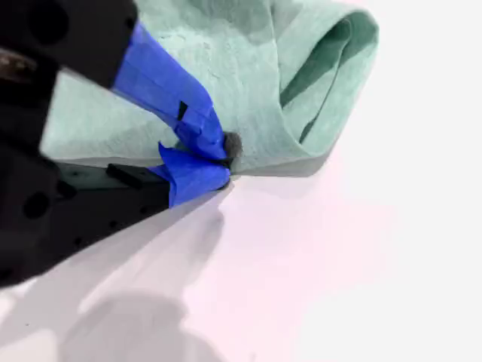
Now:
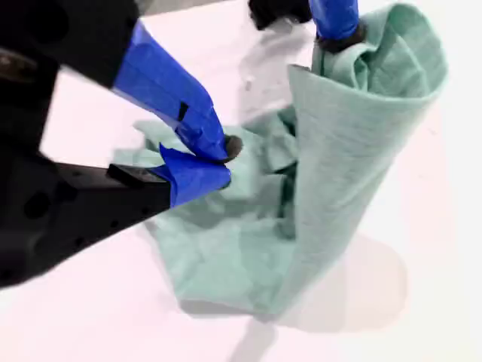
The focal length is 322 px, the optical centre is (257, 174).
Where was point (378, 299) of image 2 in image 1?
[239, 207]
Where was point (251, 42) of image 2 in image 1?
out of view
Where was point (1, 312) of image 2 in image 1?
out of view
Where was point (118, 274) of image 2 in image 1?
out of view
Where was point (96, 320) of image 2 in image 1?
out of view
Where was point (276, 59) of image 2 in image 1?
out of view
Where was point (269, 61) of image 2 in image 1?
out of view
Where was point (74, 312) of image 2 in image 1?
out of view
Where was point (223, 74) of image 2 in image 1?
out of view
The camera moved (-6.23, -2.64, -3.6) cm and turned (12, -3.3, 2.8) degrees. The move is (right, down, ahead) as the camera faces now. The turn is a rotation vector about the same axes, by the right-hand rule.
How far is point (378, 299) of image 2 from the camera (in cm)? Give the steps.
Match in image 1: (239, 207)
Lens distortion: too large to triangulate
Depth ≈ 17.5 cm
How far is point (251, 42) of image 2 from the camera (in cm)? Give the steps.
Match in image 1: out of view, so can't triangulate
Depth ≈ 37.2 cm
